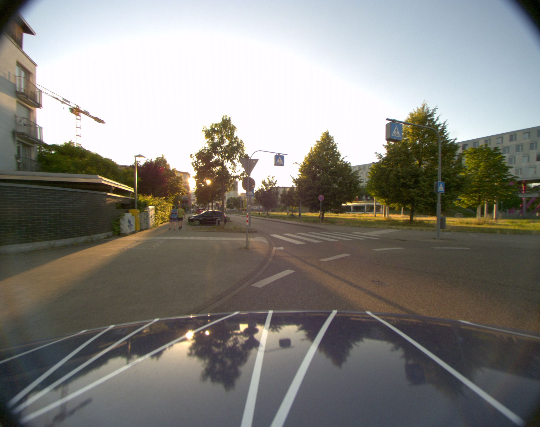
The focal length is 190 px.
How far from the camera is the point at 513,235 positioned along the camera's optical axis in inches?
465

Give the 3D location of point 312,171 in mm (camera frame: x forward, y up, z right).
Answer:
(22644, 5293, 4917)

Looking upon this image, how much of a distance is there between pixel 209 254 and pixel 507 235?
17919 mm

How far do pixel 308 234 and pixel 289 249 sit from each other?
5327mm

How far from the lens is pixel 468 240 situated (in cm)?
1063

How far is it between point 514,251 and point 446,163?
1007 centimetres

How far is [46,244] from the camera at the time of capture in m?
5.96

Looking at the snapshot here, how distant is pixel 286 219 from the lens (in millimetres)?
31077

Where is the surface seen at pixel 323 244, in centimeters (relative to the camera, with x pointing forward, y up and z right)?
(967, -148, 268)

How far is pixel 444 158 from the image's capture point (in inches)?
607

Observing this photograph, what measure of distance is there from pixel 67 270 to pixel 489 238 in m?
18.6

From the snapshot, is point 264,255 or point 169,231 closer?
point 264,255

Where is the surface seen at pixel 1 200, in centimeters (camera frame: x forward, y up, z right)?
(513, 40, -730)

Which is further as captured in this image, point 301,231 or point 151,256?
point 301,231

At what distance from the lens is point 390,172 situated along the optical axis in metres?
17.1

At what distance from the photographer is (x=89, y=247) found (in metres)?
7.16

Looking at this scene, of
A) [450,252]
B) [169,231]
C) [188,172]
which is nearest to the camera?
[450,252]

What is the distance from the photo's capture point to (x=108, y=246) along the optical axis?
7333 mm

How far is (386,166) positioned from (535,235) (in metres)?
10.3

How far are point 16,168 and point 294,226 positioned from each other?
2177cm

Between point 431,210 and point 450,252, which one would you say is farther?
point 431,210

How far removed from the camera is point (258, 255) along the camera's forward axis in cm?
740

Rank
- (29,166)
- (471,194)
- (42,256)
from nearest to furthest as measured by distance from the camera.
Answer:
(42,256), (29,166), (471,194)
